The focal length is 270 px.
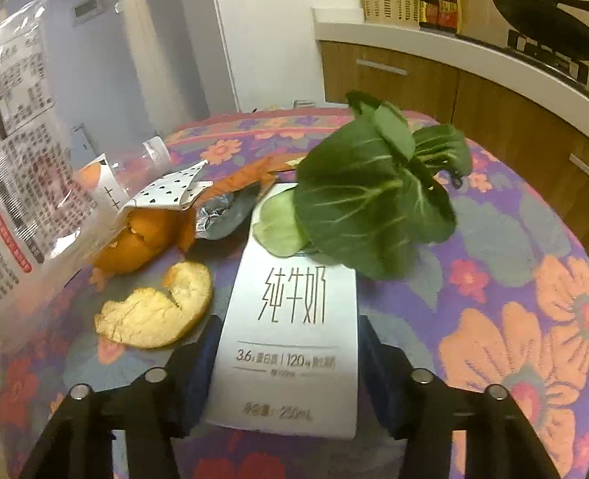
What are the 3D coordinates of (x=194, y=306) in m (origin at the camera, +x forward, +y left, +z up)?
(0.139, 0.054, -0.036)

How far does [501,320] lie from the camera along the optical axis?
121mm

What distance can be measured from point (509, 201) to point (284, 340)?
218mm

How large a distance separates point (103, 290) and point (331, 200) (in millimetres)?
187

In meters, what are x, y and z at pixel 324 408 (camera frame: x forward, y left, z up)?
(0.082, -0.011, -0.058)

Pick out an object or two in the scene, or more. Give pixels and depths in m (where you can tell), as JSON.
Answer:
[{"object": "dotted wrapper", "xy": [167, 192]}, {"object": "bench", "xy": [515, 243], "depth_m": 0.154}, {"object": "white milk carton", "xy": [292, 323], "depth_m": 0.106}]

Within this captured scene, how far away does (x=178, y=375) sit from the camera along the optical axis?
0.074 m

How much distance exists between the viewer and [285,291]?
11.7cm

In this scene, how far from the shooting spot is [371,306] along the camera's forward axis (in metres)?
0.144

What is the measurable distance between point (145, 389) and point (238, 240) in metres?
0.132

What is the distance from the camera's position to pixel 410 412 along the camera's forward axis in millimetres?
62

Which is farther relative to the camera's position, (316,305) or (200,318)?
(200,318)

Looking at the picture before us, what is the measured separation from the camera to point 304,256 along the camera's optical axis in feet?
0.422

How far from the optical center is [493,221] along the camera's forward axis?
0.170 m

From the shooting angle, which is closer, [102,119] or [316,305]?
[316,305]

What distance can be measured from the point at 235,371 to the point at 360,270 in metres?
0.066

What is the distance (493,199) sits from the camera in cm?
18.6

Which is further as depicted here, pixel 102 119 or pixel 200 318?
pixel 102 119
